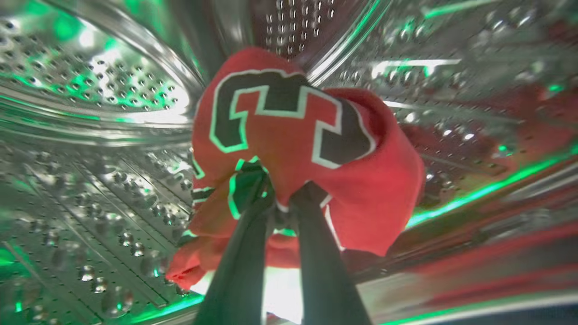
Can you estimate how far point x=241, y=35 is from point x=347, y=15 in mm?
134
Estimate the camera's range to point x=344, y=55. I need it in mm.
305
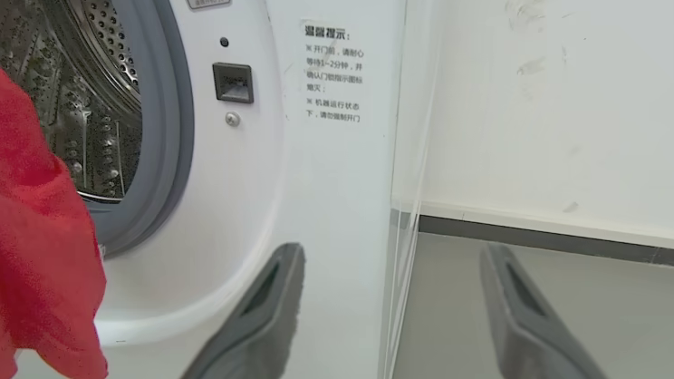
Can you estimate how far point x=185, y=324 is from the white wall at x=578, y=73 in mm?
722
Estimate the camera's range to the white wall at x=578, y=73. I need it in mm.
743
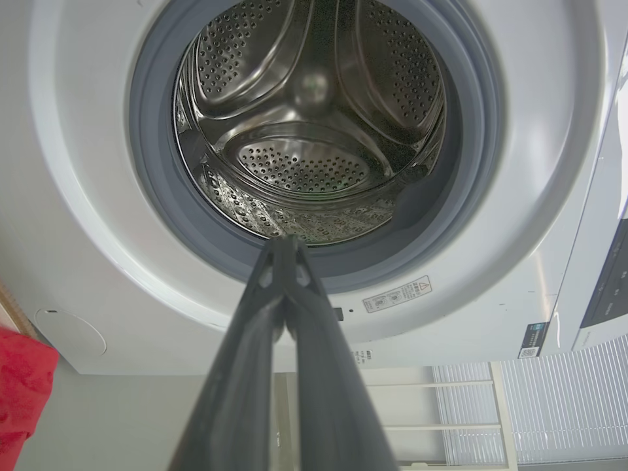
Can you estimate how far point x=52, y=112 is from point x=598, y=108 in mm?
469
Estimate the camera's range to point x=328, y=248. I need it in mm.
425
